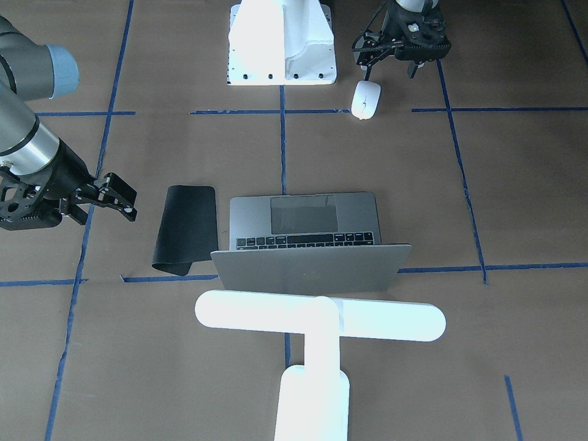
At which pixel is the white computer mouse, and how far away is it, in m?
(367, 94), 1.001 m
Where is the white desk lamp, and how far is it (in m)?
(313, 399), 0.421 m
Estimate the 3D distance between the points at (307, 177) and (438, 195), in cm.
28.8
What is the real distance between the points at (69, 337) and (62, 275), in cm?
12.1
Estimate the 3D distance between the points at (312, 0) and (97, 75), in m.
0.539
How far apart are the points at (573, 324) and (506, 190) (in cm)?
30.3
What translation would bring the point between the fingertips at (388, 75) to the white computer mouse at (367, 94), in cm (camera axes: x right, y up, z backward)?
-2.0, 1.7, -17.6
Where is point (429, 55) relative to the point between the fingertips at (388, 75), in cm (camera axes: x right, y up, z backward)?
3.3, -2.8, 17.0
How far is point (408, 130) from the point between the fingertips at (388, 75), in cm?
19.4
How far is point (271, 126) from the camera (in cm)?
97.6
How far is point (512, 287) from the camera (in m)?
0.846
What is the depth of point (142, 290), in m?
0.811
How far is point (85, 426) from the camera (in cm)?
71.0
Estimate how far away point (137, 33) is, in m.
1.076
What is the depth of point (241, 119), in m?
0.980
